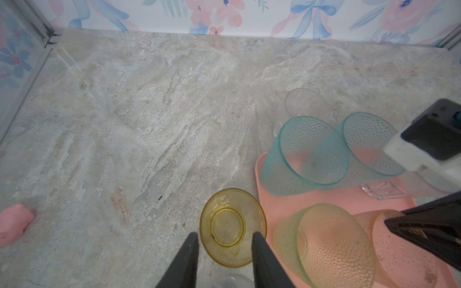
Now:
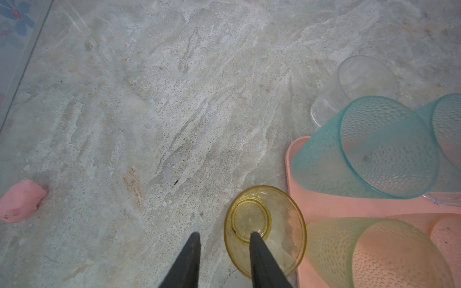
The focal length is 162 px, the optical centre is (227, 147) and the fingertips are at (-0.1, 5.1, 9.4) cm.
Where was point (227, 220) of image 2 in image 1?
[206, 228]
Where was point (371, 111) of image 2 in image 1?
[306, 127]
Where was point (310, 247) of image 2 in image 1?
[276, 241]
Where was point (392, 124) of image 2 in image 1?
[322, 136]
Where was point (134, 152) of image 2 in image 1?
[121, 173]
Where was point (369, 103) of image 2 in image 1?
[302, 121]
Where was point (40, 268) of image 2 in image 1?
out of view
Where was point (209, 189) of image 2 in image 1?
[190, 202]
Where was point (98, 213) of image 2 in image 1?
[85, 232]
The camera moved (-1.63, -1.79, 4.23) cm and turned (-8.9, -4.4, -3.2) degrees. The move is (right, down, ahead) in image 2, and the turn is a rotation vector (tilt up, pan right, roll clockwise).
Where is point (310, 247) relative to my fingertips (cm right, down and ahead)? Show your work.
In image 1: (276, 241)
Lens distortion: small
With the camera's turn undone = (276, 241) rotated by (8.9, 4.4, 3.2) degrees = (281, 214)
Shift in y = 214 - 247 = -33 px
Pixels from centre = 214 - 147 = 67 px
Depth = (focal length · move down - pixels from centre · move ahead) / shift = (162 · (-1.79) - 67 · 4.23) / (-33) = (-289.98 - 283.41) / (-33) = -573.39 / (-33) = 17.4 cm
Right of the camera ≈ 9.0 cm
Down from the camera ≈ 10.1 cm
Offset = (right, down, depth) - fingertips = (9.0, 10.1, 17.4) - (-0.1, 5.1, 9.4) = (9.1, 5.0, 8.0) cm
Between the fingers? no
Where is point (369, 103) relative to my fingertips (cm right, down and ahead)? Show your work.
In image 1: (302, 121)
Lens distortion: small
With the camera's turn undone = (302, 121) rotated by (8.9, 4.4, 3.2) degrees = (323, 98)
Shift in x = 323 - 369 = -46 px
Pixels from centre = 323 - 227 = 96 px
Depth = (focal length · move right - pixels from centre · move ahead) / shift = (162 · (-1.63) - 96 · 4.23) / (-46) = (-264.06 - 406.08) / (-46) = -670.14 / (-46) = 14.6 cm
Right of the camera ≈ 12.8 cm
Down from the camera ≈ -3.8 cm
Offset = (right, down, depth) - fingertips = (12.8, -3.8, 14.6) - (-0.1, 5.1, 9.4) = (12.9, -8.9, 5.2) cm
Between the fingers? no
